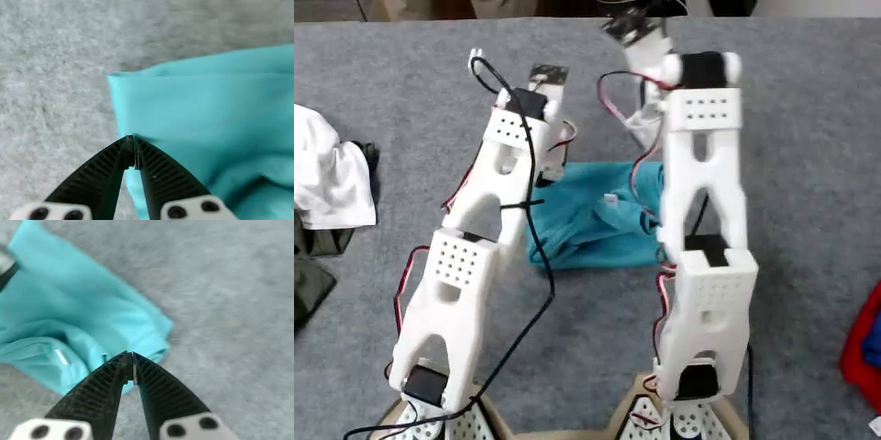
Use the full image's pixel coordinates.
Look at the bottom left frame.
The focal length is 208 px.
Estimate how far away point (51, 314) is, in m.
0.220
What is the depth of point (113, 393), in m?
0.100
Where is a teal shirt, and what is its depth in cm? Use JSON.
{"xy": [77, 321], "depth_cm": 22.4}
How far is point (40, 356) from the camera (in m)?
0.225
